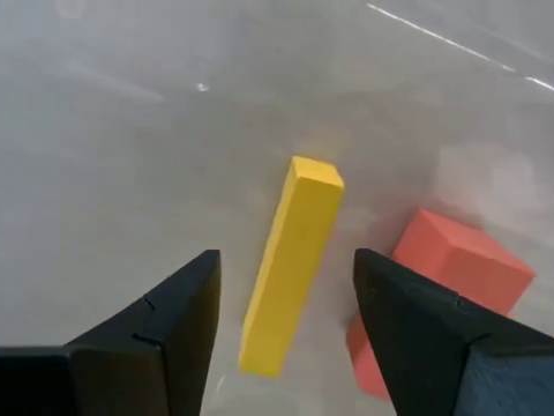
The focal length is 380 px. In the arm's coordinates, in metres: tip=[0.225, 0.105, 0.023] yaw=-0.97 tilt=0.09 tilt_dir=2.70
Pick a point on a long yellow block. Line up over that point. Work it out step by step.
Long yellow block: at (291, 264)
Going straight down, the gripper lands at: (297, 260)
Error right in the picture ≈ -0.002 m
Error up in the picture ≈ -0.001 m
Picture right, in the arm's axes = (cos(yaw), sin(yaw)) = (cos(-0.97), sin(-0.97)) = (0.565, -0.825)
Picture up, in the arm's axes = (-sin(yaw), cos(yaw)) = (0.825, 0.565)
Move = error right × picture right + error up × picture up = -0.002 × (0.565, -0.825) + (-0.001) × (0.825, 0.565) = (-0.002, 0.001) m
Target = tip + move = (0.225, 0.105) + (-0.002, 0.001) = (0.223, 0.106) m
Distance to move = √((-0.002)² + 0.001²) = 0.002 m
Already lined up (within 0.02 m)? 0.002 < 0.02, so yes
